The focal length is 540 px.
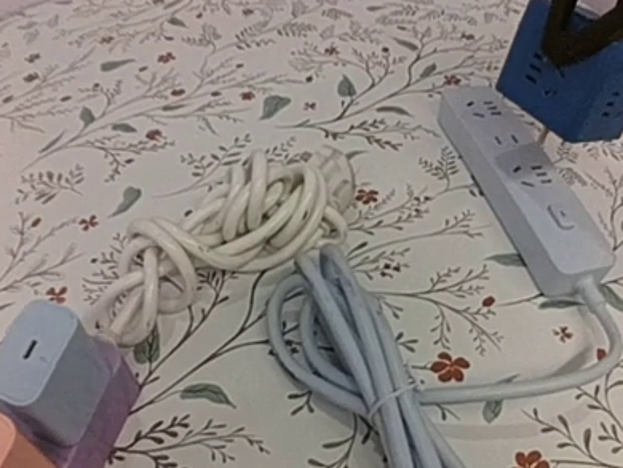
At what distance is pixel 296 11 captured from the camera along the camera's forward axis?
1.671 feet

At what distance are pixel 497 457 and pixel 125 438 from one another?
172 mm

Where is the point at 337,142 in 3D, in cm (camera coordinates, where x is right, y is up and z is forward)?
(1.7, 6.2, 36.8)

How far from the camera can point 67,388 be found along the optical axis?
18.6 cm

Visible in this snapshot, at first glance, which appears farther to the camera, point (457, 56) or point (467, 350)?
point (457, 56)

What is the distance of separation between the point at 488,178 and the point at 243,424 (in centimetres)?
20.7

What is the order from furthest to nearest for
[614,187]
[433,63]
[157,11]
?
[157,11] > [433,63] > [614,187]

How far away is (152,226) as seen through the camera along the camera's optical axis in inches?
9.91

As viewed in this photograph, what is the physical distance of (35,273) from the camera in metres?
0.293

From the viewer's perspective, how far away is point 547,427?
0.232m

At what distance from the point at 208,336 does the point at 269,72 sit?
9.59 inches

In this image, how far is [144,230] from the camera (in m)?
0.252

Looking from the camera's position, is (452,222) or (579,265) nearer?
(579,265)

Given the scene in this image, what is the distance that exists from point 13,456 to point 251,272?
0.163 m

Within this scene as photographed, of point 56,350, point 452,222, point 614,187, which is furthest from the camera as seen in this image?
point 614,187

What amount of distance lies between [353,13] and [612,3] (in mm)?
371

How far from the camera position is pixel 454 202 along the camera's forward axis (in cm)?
33.3

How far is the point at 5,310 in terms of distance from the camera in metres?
0.276

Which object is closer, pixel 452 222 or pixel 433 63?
pixel 452 222

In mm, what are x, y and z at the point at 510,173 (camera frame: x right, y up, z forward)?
(119, 38, 311)

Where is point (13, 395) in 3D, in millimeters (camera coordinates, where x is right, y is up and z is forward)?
(-106, -54, 167)

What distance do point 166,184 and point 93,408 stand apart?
17.0cm

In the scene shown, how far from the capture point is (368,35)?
0.478m
